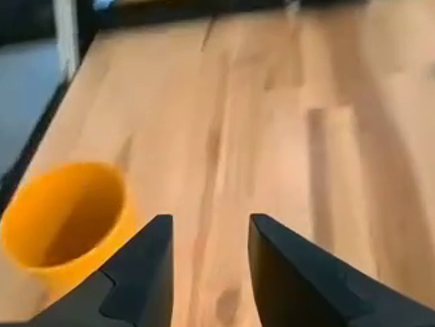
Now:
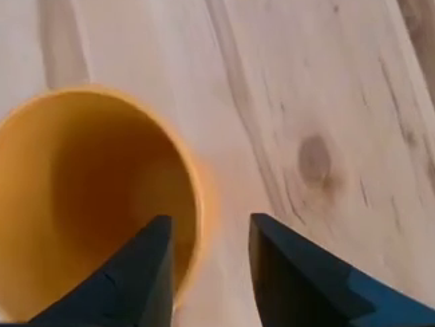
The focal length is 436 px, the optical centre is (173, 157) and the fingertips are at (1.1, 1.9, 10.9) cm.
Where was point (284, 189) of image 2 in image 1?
[200, 321]
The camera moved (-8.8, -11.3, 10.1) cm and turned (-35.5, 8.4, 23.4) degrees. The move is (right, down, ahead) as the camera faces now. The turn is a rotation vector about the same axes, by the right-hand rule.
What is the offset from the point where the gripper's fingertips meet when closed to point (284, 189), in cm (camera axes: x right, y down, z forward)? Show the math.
Match in image 1: (200, 321)
Lens distortion: small
Corrected for the turn = (200, 321) rotated by (35.5, -8.4, -23.4) degrees = (142, 38)
Shift in y = 38 - 189 = -151 px
Pixels from centre = 38 - 157 = -119 px
Depth = (focal length × move down - pixels from centre × move ahead) / shift = (436 × (-11.3) - (-119) × 10.1) / (-151) = (-4926.8 - (-1201.9)) / (-151) = -3724.9 / (-151) = 24.7 cm
Right of the camera = (x - centre x) × depth / focal length = (284 - 173) × 24.7 / 436 = 6.3 cm
Down from the camera = (y - centre y) × depth / focal length = (189 - 157) × 24.7 / 436 = 1.8 cm
Offset = (right, down, depth) - fingertips = (6.3, 1.8, 24.7) - (1.1, 1.9, 10.9) = (5.2, -0.1, 13.8) cm
Between the fingers? no
